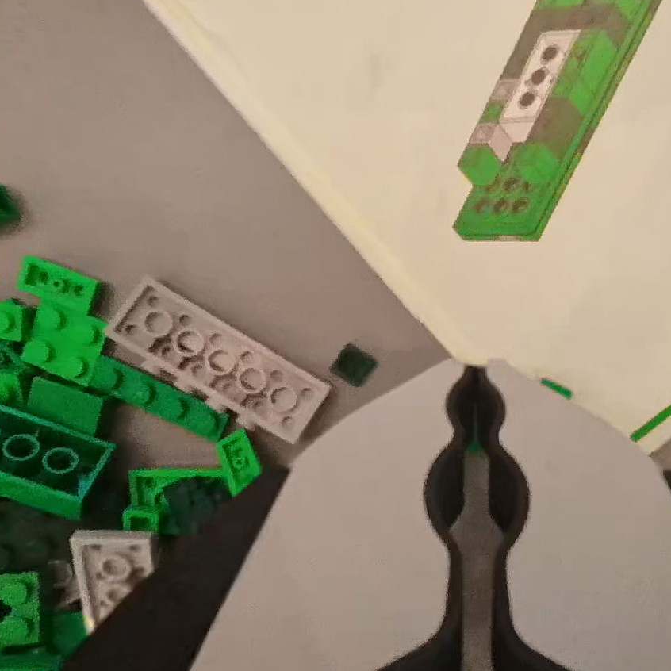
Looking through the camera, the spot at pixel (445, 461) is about 3.7 inches away.
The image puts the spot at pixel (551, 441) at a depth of 3.8 inches.
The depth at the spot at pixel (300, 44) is 6.0 inches.
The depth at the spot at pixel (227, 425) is 6.4 inches.
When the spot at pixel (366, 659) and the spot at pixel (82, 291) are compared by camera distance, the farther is the spot at pixel (82, 291).
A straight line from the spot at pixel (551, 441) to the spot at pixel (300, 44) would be 4.1 inches long.
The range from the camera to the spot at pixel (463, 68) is 5.7 inches.
